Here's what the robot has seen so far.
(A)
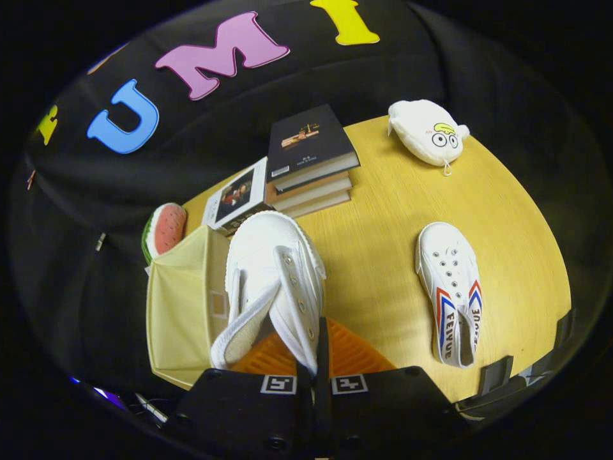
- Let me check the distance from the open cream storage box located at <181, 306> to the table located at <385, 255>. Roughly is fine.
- ~43 cm
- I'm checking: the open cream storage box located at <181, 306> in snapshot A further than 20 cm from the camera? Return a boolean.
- True
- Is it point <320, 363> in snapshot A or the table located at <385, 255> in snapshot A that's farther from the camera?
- The table located at <385, 255> in snapshot A
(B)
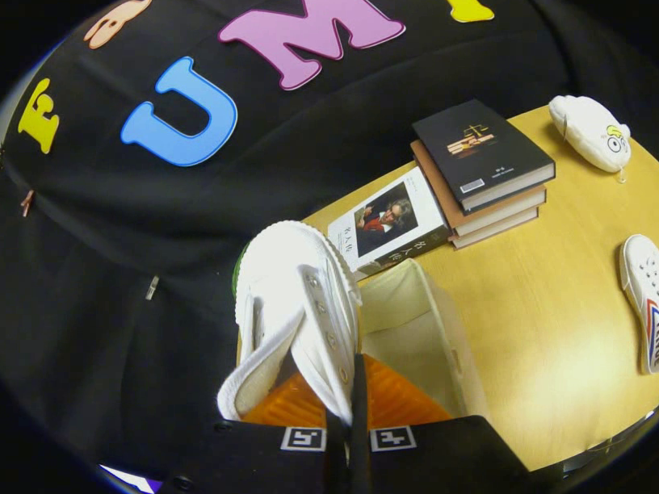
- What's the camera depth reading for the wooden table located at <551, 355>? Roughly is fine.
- ~24 cm
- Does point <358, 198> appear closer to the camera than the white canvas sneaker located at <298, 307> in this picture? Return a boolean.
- False
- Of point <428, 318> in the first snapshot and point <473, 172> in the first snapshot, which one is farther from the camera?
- Point <473, 172> in the first snapshot
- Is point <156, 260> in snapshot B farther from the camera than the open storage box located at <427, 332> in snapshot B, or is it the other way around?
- Point <156, 260> in snapshot B
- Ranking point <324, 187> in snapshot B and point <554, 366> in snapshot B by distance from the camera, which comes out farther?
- Point <324, 187> in snapshot B
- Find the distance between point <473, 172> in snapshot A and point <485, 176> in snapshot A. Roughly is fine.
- ~3 cm
